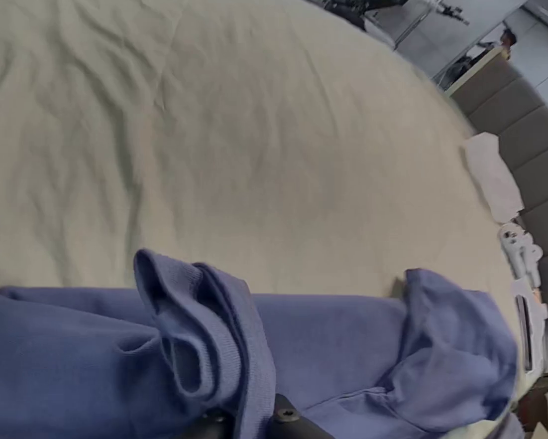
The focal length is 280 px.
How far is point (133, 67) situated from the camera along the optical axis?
22.9 cm

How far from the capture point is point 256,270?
182mm

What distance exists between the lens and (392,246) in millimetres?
272

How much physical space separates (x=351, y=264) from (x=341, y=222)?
0.131ft

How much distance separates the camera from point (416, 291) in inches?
7.95

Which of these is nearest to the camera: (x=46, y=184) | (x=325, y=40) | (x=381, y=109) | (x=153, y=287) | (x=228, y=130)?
(x=153, y=287)

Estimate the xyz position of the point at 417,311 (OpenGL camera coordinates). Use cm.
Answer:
(11.0, -6.4, -18.8)

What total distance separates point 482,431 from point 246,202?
401 millimetres

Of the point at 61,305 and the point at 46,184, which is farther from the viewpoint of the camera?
the point at 46,184

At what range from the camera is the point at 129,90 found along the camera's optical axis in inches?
8.31

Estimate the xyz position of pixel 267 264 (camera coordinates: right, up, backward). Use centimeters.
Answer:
(-0.5, -3.0, -18.9)

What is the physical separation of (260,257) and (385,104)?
44.2 cm

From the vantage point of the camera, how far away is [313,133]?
0.30m

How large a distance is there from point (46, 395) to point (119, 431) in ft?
0.11

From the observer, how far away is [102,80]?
0.20 meters

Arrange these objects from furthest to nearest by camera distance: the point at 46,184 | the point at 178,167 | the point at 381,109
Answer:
the point at 381,109
the point at 178,167
the point at 46,184

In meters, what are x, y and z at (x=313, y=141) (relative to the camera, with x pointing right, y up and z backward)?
(0.041, 0.082, -0.292)

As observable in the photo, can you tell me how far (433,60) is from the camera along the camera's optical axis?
94.59 inches

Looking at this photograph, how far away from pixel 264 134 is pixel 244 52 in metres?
0.16

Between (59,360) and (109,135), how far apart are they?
158 millimetres

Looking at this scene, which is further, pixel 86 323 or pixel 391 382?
pixel 391 382

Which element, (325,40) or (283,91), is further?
(325,40)

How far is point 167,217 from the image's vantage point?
0.17 m
